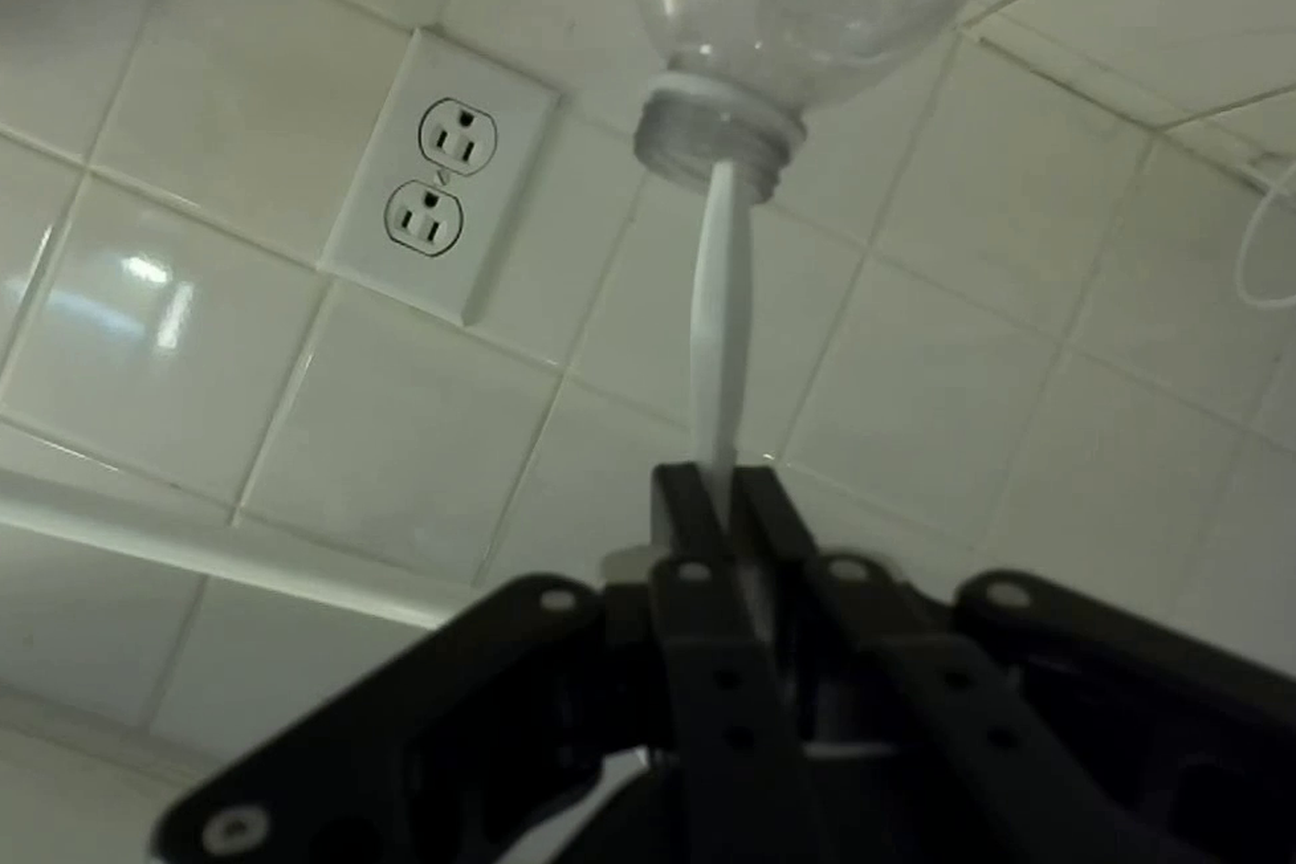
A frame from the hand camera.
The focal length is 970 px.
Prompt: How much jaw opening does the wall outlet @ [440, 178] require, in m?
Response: In reality, the wall outlet @ [440, 178] is 0.070 m wide.

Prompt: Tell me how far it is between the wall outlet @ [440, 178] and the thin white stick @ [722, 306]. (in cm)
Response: As the crow flies, the wall outlet @ [440, 178] to the thin white stick @ [722, 306] is 27.9 cm.

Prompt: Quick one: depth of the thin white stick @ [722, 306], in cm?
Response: The camera is separated from the thin white stick @ [722, 306] by 17.1 cm.

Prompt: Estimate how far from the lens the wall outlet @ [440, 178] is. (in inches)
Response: The wall outlet @ [440, 178] has a depth from the camera of 16.7 in.

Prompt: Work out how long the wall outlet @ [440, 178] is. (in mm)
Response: Measured end to end, the wall outlet @ [440, 178] is approximately 112 mm.

